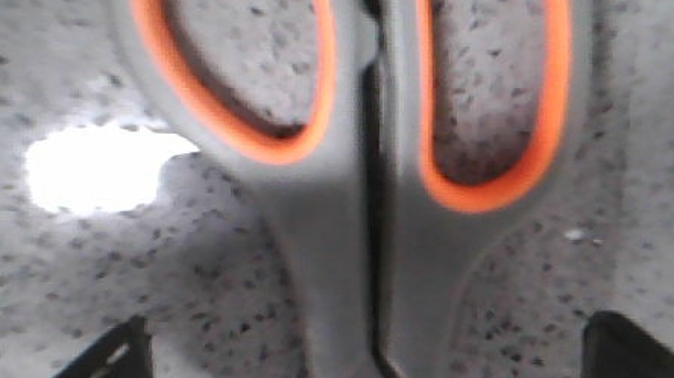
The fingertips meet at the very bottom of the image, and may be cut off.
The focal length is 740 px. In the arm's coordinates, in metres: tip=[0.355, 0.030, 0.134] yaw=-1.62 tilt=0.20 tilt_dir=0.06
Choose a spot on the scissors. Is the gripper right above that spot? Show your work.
Scissors: pixel (378, 275)
Going straight down, the gripper lands at: (373, 332)
Error right in the image ≈ 0.002 m
Error up in the image ≈ 0.010 m
Image right, in the arm's axes = (cos(yaw), sin(yaw)) = (cos(-1.62), sin(-1.62)) = (-0.049, -0.999)
Image up, in the arm's axes = (-sin(yaw), cos(yaw)) = (0.999, -0.049)
Move = error right · image right + error up · image up = 0.002 · (-0.049, -0.999) + 0.010 · (0.999, -0.049) = (0.010, -0.002) m
New position = tip + move = (0.355, 0.030) + (0.010, -0.002) = (0.365, 0.028) m
Length of the move = √(0.010² + (-0.002)²) = 0.010 m
Lined up (within 0.02 m)? 0.010 < 0.02, so yes
